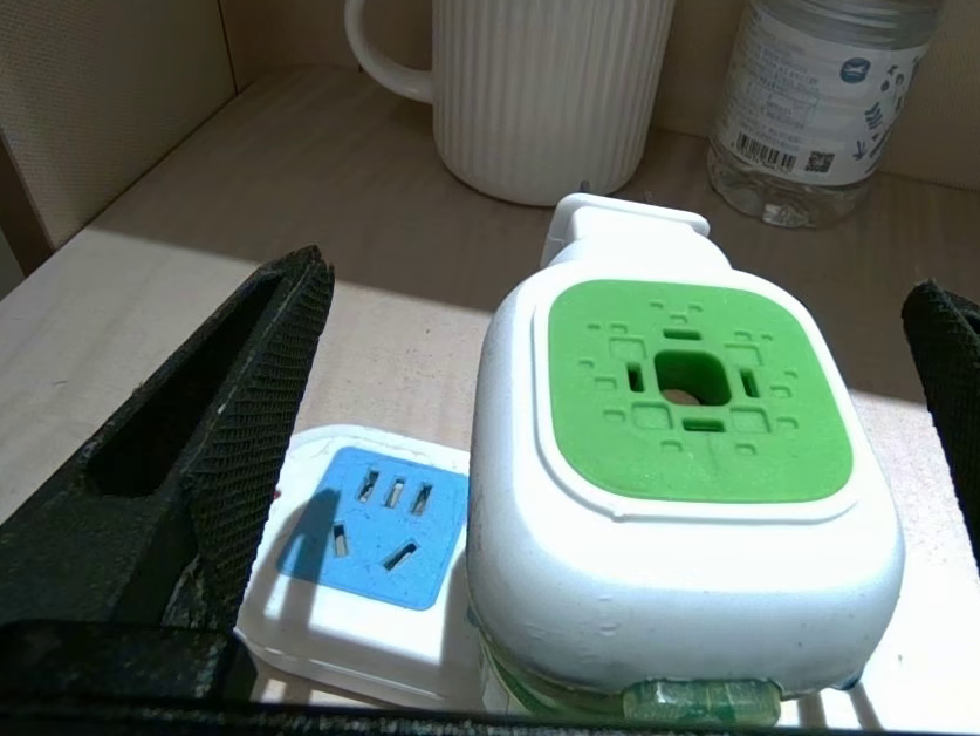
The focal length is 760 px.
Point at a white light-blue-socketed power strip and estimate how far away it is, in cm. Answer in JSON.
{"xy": [353, 620], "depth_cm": 13.6}
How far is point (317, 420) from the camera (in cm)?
20.3
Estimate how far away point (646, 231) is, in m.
0.116
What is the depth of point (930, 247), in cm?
30.3
